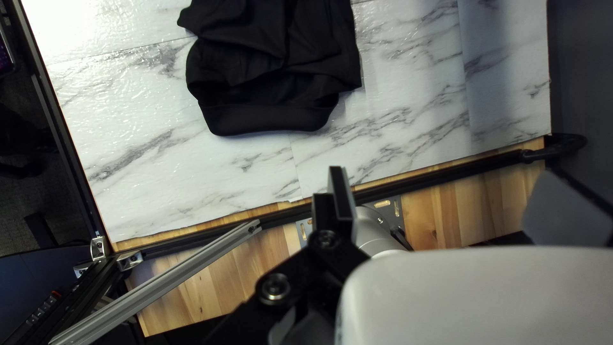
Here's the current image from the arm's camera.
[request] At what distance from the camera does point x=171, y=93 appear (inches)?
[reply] 19.4 in
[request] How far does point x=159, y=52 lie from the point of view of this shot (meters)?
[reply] 0.479 m
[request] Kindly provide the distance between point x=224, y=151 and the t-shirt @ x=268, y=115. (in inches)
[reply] 3.6 in
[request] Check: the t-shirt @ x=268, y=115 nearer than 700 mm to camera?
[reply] Yes
